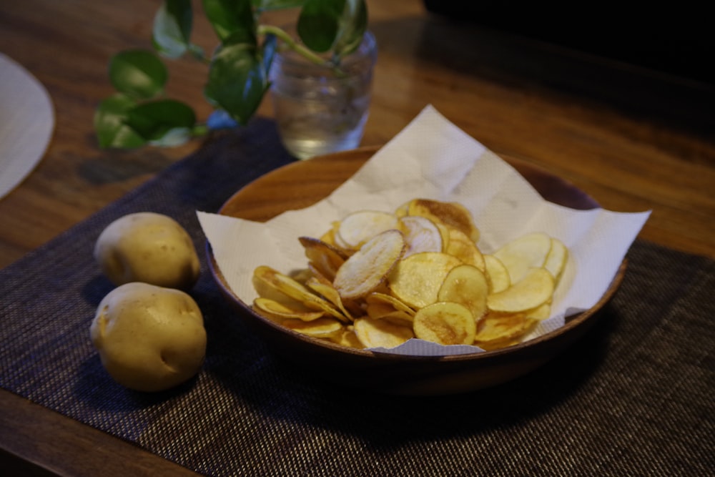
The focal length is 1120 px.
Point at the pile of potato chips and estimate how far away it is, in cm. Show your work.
Pixel: (413, 282)
Edges: (254, 286), (559, 277)
Size in the image = √((559 - 254)² + (286 - 277)²) = 305 px
Real size ≈ 16.4 cm
Depth = focal length · real size / size in the image = 1120 · 16.4 / 305 = 60.2 cm
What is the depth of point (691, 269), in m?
0.68
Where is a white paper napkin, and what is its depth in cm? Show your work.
Pixel: (447, 181)
Edges: (197, 213), (644, 220)
Size in the image = √((644 - 197)² + (220 - 213)²) = 447 px
Real size ≈ 27.3 cm
Depth = focal length · real size / size in the image = 1120 · 27.3 / 447 = 68.4 cm
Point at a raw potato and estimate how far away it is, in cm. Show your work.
Pixel: (149, 336)
Edges: (96, 310), (202, 362)
Size in the image = √((202 - 96)² + (362 - 310)²) = 118 px
Real size ≈ 6.0 cm
Depth = focal length · real size / size in the image = 1120 · 6.0 / 118 = 56.9 cm
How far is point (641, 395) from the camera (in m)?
0.59
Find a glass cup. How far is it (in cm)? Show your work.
Pixel: (322, 100)
Edges: (283, 144), (375, 41)
Size in the image = √((375 - 283)² + (144 - 41)²) = 138 px
Real size ≈ 9.4 cm
Depth = focal length · real size / size in the image = 1120 · 9.4 / 138 = 76.3 cm
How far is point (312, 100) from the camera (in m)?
0.76
